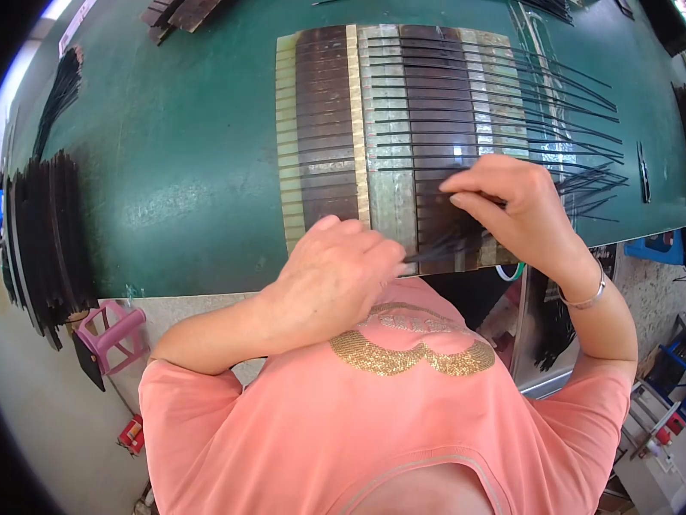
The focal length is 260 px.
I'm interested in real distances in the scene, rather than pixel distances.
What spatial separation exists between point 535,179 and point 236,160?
27.4cm

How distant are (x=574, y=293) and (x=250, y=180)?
32.6 cm

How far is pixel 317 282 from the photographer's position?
0.604 ft

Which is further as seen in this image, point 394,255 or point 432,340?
point 432,340

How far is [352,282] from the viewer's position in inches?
6.99

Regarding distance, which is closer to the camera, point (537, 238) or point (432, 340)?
point (537, 238)

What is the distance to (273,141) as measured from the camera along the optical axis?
0.791ft

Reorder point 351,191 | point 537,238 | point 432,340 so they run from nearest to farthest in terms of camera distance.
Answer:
point 537,238
point 432,340
point 351,191

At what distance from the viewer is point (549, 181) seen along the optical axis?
0.139 m

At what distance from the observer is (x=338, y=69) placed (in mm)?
208

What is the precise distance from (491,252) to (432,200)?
0.085 m

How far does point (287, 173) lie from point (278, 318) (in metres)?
0.136

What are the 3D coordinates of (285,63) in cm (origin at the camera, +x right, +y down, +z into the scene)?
(-6.6, -19.9, 21.4)

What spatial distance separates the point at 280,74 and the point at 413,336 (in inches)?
11.39

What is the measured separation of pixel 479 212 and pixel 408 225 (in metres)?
0.077

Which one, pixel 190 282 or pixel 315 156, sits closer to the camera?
pixel 315 156

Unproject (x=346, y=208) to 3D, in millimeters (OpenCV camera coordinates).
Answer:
(3, -46, 245)

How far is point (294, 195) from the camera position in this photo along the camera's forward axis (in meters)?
0.248

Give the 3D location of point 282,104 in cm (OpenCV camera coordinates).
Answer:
(-6.4, -15.1, 22.7)

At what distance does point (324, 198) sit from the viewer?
244 millimetres

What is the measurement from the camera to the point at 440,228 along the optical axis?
0.803 feet

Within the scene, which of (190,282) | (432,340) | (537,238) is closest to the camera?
(537,238)

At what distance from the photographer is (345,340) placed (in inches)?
8.40
